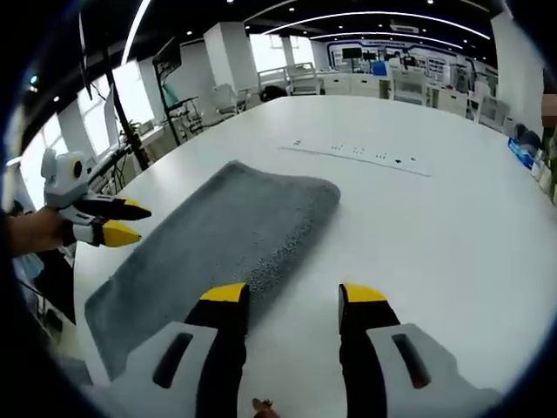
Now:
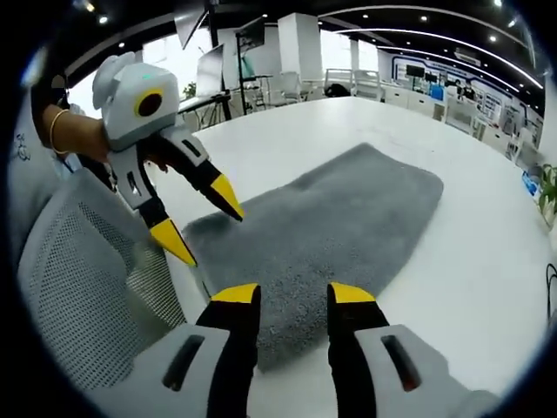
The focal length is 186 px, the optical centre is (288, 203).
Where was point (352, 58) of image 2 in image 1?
[285, 56]
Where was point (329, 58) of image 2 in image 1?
[261, 61]
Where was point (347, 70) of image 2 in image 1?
[280, 69]
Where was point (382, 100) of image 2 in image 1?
[322, 91]
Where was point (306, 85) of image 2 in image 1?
[243, 94]
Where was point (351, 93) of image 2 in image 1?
[287, 92]
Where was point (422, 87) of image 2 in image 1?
[362, 67]
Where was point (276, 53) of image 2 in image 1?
[204, 69]
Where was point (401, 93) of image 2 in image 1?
[341, 78]
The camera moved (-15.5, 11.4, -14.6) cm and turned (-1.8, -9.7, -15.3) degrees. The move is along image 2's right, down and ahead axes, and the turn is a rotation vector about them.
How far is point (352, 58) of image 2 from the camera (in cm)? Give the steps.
In image 1: (285, 56)
Lens distortion: too large to triangulate
Depth by eye ≈ 431.9 cm
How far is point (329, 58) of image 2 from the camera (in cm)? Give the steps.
In image 1: (261, 61)
Lens distortion: too large to triangulate
Depth by eye ≈ 410.4 cm
